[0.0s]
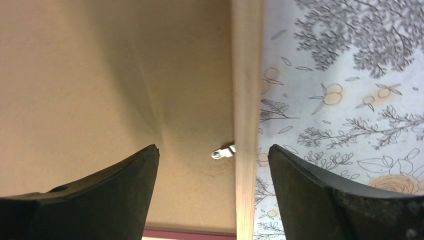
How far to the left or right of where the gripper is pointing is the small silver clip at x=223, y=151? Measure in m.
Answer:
right 0.008
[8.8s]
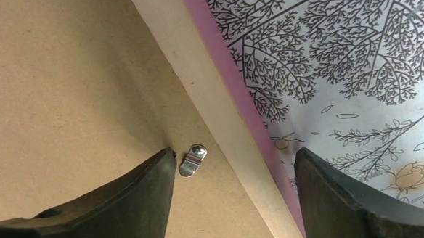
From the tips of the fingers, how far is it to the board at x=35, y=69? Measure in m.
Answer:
0.092
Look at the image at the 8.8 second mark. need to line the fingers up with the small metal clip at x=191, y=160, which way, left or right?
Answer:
left
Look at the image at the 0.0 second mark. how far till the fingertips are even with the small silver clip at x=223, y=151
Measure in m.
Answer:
0.005
